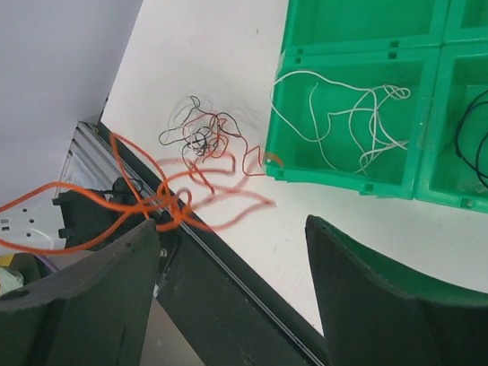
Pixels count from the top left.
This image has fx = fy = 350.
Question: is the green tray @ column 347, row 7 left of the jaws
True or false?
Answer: False.

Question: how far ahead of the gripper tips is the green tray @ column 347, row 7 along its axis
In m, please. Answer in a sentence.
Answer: The forward offset of the green tray @ column 347, row 7 from the gripper's fingertips along the approach axis is 0.322 metres.

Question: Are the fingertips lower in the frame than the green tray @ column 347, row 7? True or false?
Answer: True.

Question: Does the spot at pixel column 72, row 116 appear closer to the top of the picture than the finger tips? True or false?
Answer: True.

